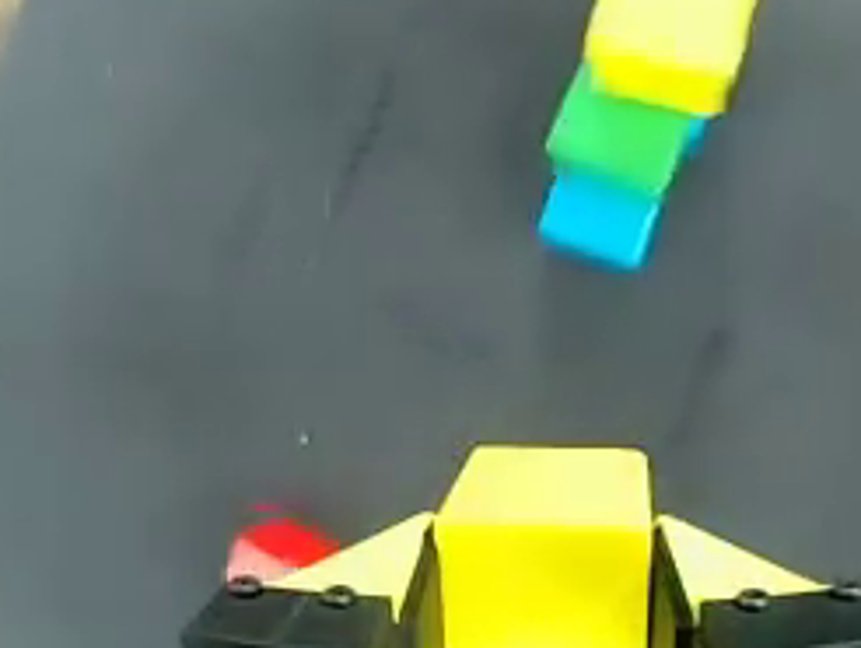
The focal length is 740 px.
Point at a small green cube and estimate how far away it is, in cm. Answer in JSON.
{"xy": [621, 141], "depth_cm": 17.5}
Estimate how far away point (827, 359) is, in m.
0.218
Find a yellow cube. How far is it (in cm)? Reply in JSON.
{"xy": [673, 12], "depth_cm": 14.5}
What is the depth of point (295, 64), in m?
0.250
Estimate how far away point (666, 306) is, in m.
0.226
